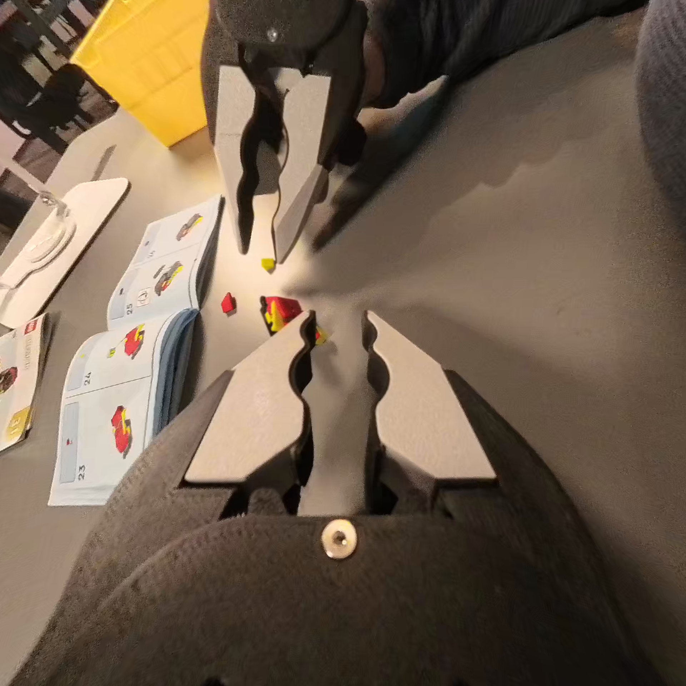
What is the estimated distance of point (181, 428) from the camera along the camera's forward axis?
0.074m

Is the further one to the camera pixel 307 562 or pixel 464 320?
pixel 464 320

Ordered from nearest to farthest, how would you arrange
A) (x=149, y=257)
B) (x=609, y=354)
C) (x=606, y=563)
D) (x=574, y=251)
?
(x=606, y=563) → (x=609, y=354) → (x=574, y=251) → (x=149, y=257)

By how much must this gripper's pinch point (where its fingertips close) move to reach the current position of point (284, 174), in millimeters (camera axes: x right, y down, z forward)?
(-34, -83, 16)

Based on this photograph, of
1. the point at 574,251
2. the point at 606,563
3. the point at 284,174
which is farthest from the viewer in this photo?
the point at 284,174

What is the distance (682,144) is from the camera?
0.126 m

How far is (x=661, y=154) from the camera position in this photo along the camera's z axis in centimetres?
14.0

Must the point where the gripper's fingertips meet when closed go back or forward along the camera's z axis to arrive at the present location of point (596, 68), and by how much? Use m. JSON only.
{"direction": "forward", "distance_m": 0.035}

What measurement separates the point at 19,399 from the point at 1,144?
529.6 cm

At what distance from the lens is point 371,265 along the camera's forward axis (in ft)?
0.617

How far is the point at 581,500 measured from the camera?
109 mm

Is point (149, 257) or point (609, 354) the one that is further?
point (149, 257)

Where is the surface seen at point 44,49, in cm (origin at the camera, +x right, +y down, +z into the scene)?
(-331.4, -325.4, 319.1)

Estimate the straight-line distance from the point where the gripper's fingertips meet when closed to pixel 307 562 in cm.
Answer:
11.7

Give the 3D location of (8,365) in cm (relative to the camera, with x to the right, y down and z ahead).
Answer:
(-32.8, 2.2, 28.2)

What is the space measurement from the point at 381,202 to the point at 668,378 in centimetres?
17.9

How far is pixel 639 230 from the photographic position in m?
0.139

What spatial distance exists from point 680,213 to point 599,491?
0.135m

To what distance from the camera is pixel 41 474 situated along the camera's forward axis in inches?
8.54

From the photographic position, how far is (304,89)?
0.155 metres

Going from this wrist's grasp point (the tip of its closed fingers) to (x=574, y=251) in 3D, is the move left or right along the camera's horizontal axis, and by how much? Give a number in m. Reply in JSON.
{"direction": "right", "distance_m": 0.117}

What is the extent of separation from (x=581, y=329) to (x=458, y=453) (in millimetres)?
107

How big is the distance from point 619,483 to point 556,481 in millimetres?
74

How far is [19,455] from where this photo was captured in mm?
235

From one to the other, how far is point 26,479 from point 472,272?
351 millimetres

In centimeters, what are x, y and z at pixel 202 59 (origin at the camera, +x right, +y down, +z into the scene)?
(-8.0, -16.2, 16.4)

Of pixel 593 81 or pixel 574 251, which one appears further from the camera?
pixel 593 81
